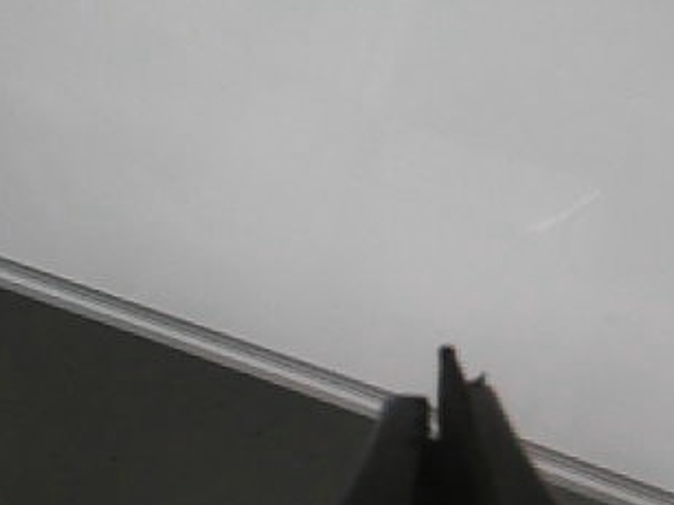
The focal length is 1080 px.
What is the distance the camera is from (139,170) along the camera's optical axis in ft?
1.558

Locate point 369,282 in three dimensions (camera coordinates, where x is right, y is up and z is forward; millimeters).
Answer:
(14, -12, 459)

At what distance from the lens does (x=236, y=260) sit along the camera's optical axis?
481mm

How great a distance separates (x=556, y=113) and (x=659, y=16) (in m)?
0.052

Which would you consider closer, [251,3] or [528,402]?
[251,3]

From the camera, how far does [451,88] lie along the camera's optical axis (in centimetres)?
39.2

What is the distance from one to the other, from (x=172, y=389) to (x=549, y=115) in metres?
0.898

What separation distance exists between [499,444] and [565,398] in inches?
14.28

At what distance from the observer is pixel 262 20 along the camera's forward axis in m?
0.409

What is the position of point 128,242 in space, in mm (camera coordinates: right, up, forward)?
(-94, 5, 501)

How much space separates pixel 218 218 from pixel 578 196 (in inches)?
6.29

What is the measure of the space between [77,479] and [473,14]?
3.088 feet

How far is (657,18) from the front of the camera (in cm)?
34.7

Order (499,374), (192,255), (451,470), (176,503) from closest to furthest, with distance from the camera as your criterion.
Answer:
1. (451,470)
2. (499,374)
3. (192,255)
4. (176,503)

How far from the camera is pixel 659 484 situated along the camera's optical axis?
1.496ft

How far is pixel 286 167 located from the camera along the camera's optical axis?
442mm

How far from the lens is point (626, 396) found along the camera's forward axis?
1.437 ft

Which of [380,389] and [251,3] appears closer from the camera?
[251,3]

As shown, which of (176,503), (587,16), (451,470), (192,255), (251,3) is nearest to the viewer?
(451,470)

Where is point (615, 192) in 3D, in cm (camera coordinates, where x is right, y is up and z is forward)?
(10.2, 2.2, 38.9)

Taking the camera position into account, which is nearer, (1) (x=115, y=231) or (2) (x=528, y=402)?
(2) (x=528, y=402)

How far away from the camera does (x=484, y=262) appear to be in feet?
1.410

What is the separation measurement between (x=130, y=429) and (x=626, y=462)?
2.738ft
